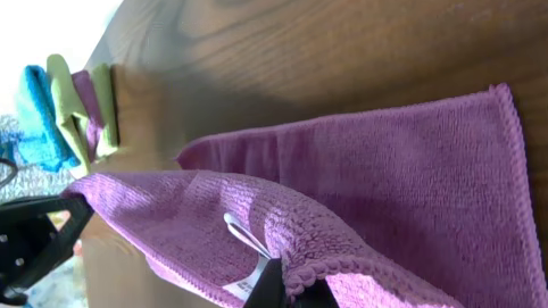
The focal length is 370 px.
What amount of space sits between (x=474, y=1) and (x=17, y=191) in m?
1.247

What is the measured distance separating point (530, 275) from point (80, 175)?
615mm

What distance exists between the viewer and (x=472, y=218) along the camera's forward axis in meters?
0.136

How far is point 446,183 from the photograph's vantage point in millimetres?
145

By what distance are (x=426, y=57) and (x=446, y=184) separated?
0.176 feet

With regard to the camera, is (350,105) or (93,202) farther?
(93,202)

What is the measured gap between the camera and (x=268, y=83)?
9.57 inches

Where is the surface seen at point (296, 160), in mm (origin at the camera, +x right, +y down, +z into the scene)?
(13, 4, 219)

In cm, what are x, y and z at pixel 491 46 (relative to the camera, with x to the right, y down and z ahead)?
(8.0, -4.0, 13.1)

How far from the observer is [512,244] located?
0.125 meters

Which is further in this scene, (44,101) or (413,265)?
(44,101)

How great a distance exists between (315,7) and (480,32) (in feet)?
0.308

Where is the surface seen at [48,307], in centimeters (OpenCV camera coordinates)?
(-66.6, 45.4, 111.0)

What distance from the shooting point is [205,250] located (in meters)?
0.166

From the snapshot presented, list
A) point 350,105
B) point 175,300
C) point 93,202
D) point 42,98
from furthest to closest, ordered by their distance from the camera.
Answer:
1. point 42,98
2. point 175,300
3. point 93,202
4. point 350,105

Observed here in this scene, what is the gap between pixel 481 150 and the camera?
5.28 inches

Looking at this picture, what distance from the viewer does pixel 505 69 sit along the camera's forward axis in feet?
0.418

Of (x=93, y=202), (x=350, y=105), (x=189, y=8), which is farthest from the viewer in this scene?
(x=189, y=8)

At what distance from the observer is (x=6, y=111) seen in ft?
3.500

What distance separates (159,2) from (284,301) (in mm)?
380

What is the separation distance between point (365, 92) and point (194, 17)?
0.661ft

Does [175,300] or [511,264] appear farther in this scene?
[175,300]

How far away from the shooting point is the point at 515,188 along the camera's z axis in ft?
0.411
